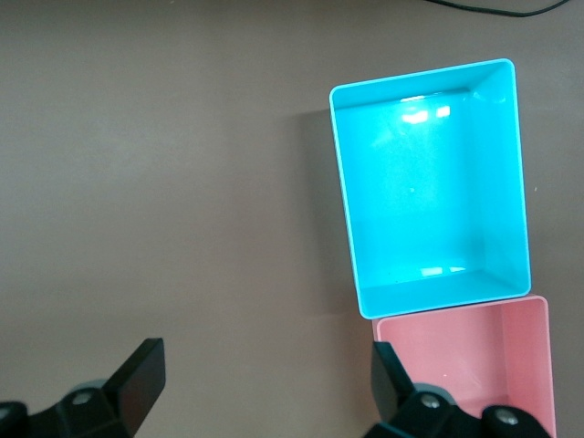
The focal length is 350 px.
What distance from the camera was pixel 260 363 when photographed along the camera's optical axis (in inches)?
24.24

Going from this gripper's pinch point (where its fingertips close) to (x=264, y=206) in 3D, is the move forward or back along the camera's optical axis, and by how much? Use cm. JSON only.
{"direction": "forward", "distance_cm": 41.6}

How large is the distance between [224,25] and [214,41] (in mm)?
28

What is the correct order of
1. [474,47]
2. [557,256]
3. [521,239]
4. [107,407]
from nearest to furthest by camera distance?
1. [107,407]
2. [521,239]
3. [474,47]
4. [557,256]

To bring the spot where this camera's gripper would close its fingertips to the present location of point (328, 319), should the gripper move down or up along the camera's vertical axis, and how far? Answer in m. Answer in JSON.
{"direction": "down", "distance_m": 0.110}

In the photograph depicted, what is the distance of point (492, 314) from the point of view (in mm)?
593

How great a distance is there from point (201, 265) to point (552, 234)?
0.585 meters

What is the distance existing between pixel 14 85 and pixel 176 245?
0.362 meters

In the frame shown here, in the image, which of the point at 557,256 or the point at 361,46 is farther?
the point at 557,256

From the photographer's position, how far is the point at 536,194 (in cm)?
56.9

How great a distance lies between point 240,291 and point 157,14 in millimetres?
461

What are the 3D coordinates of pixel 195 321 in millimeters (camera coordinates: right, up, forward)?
(-170, -175, 608)

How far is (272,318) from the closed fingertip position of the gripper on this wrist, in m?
0.454

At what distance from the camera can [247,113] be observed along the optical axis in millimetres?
561

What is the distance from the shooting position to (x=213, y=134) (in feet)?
1.857

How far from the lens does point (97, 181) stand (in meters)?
0.579

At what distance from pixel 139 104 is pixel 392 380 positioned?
57.8 cm

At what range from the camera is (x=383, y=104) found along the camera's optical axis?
0.555 metres

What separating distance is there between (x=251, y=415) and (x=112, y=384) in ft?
1.949

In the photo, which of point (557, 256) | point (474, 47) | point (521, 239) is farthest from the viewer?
point (557, 256)

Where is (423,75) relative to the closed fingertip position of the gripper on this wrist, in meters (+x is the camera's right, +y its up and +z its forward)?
(0.178, 0.247, 0.289)

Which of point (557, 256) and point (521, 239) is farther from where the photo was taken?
point (557, 256)

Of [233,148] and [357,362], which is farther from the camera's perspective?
[357,362]

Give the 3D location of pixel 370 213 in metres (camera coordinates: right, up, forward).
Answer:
(0.124, 0.012, 0.579)

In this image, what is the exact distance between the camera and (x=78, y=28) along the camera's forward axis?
54.8cm

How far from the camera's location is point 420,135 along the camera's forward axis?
0.561 m

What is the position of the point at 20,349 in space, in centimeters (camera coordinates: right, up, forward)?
(-48.4, -22.8, 61.9)
